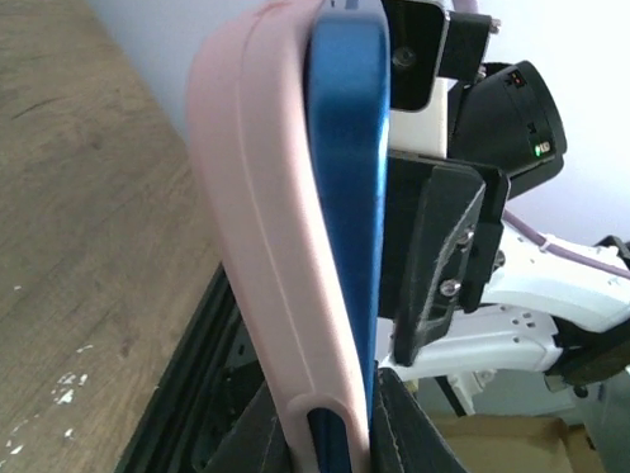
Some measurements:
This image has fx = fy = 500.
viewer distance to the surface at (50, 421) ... 13.6 in.
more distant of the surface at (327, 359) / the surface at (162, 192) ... The surface at (162, 192).
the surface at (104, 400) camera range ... 15.4 in.
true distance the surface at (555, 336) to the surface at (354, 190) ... 18.2 in.
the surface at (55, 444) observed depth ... 13.4 in.
